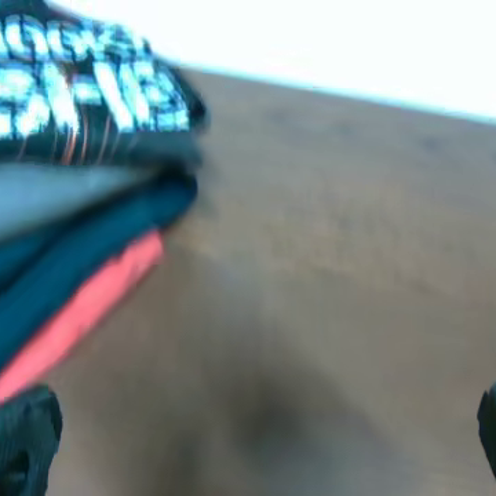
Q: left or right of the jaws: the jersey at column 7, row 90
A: Left, judging by the image.
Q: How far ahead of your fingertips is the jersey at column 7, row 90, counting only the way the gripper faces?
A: Roughly 194 mm ahead of the tips.
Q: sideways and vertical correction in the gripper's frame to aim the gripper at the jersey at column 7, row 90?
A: Move the gripper 149 mm to the left and 42 mm up.
